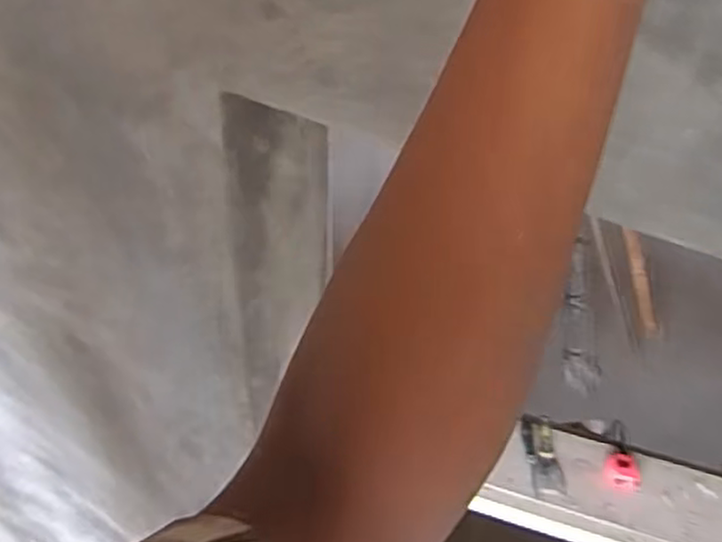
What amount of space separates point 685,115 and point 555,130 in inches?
6.76

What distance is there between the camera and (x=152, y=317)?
0.691 meters

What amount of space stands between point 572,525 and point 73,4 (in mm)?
1465

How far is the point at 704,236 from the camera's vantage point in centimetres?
34.9

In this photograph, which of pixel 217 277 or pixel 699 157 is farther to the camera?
pixel 217 277

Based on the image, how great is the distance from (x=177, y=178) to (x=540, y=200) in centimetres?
40.3

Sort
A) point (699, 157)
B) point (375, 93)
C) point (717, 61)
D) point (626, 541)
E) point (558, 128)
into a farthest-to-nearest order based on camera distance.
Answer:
point (626, 541)
point (375, 93)
point (699, 157)
point (717, 61)
point (558, 128)

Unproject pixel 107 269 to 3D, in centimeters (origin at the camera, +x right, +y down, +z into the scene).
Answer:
(-24.3, -0.3, 68.7)

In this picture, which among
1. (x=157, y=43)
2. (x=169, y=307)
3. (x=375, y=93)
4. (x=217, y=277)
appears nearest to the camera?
(x=375, y=93)

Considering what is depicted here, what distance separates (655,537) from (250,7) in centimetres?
151.3

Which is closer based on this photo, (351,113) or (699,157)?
(699,157)

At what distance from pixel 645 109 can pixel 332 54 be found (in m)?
0.175

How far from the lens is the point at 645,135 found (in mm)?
337

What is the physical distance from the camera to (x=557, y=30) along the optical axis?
0.583ft

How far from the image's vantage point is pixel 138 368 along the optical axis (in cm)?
75.3

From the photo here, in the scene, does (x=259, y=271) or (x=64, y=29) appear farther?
(x=259, y=271)

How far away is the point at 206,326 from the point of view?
2.109 feet

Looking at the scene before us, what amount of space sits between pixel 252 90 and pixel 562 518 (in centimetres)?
140.5

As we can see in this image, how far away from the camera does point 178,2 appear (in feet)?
1.424

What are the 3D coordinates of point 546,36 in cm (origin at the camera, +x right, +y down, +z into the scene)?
(4.9, -6.2, 17.9)

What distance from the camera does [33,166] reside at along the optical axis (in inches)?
25.43

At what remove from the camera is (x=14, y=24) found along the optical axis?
0.545 meters

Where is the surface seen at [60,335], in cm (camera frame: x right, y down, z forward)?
(-35.3, 7.3, 85.0)
